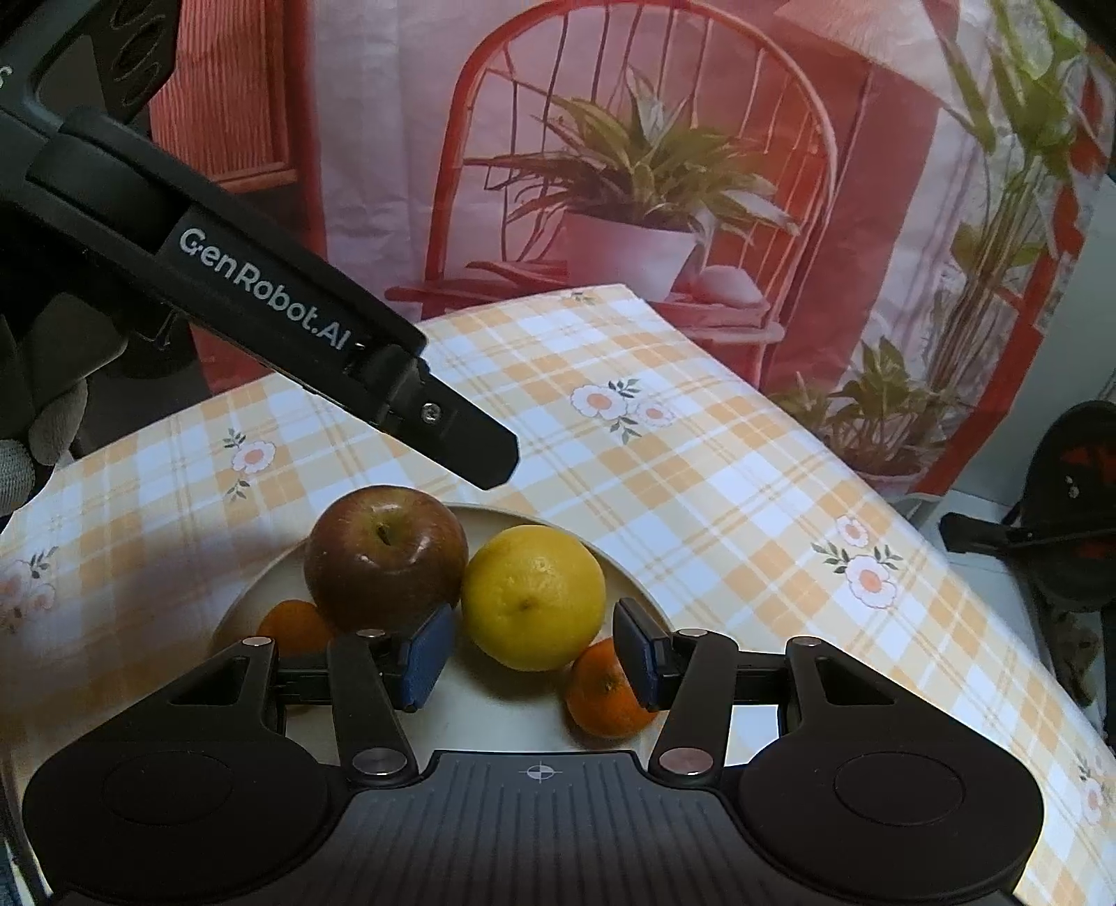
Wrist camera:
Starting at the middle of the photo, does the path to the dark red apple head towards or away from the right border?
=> Away from
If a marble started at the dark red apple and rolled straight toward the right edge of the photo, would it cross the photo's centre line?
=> Yes
